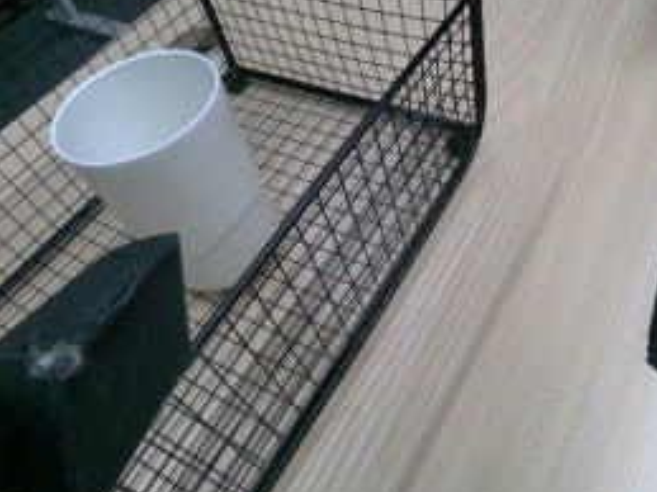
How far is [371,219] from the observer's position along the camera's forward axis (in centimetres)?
30.9

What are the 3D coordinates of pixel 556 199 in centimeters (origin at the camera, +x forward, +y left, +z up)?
(29.2, -12.5, 2.6)

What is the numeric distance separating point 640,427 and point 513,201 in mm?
130

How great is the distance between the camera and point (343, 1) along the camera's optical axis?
18.04 inches

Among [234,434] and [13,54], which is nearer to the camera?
[234,434]

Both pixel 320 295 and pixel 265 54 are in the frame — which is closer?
pixel 320 295

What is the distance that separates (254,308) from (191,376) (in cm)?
4.5

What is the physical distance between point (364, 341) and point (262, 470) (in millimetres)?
72

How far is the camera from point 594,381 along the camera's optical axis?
0.231 meters

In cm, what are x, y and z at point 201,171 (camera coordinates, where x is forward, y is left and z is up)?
(22.8, 5.1, 3.1)

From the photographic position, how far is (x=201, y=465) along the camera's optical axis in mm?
249

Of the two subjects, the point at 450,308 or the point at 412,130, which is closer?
the point at 450,308

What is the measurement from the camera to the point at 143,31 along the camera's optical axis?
49.5cm

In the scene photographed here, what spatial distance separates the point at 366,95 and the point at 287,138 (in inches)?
2.54

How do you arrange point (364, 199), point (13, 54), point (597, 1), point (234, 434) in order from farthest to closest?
point (13, 54)
point (597, 1)
point (364, 199)
point (234, 434)

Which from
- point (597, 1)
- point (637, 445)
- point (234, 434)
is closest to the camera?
point (637, 445)

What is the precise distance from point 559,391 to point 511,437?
29 millimetres

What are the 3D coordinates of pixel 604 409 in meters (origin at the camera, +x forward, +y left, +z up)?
(0.224, -0.116, -0.069)

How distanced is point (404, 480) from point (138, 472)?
11.8cm

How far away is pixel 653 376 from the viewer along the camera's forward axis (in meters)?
0.227

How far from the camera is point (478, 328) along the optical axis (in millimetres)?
258

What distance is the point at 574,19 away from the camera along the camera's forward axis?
38.1 cm

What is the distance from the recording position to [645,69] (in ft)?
1.101
